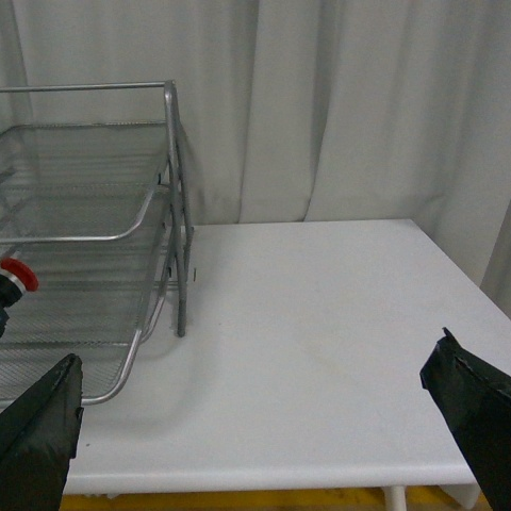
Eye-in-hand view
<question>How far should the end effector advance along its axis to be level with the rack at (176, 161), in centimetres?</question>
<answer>~39.0 cm</answer>
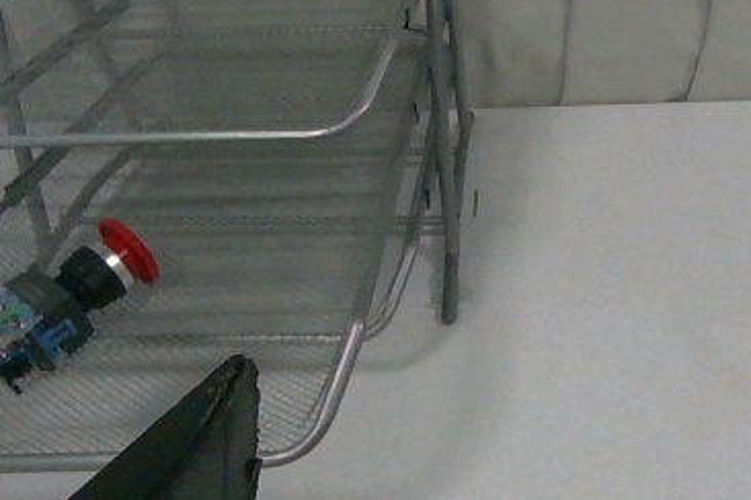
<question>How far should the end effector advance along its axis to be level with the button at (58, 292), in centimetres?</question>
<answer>~19.7 cm</answer>
